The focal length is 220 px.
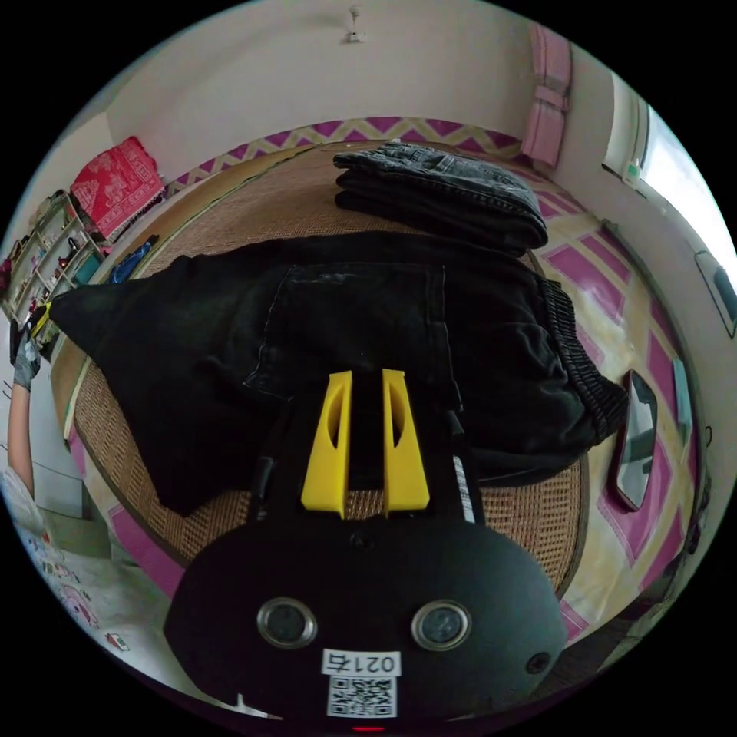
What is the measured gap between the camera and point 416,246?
0.29 metres

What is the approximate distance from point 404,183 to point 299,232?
0.24 meters

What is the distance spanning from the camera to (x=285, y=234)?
402 mm

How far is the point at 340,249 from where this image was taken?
304mm

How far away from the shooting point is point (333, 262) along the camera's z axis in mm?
294

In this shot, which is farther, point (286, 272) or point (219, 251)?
point (219, 251)

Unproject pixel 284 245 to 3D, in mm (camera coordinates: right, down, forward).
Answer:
(-149, -221, 320)

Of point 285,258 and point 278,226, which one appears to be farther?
point 278,226

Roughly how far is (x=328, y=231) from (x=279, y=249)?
129 mm

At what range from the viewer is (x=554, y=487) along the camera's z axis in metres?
0.17

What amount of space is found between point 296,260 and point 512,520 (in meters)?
0.44

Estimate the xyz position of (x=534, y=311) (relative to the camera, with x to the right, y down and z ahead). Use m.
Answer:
(0.212, -0.083, 0.232)

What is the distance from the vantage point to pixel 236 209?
21.69 inches

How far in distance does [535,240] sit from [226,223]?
0.79 metres

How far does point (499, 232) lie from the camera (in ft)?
0.89

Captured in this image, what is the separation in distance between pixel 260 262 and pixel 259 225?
262mm

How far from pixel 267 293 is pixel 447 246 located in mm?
269

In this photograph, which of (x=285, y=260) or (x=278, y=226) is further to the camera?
(x=278, y=226)

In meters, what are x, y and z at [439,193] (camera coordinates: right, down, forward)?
(0.117, -0.312, 0.291)

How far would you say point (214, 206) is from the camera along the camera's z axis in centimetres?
63.1

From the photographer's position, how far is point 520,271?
24.7 centimetres
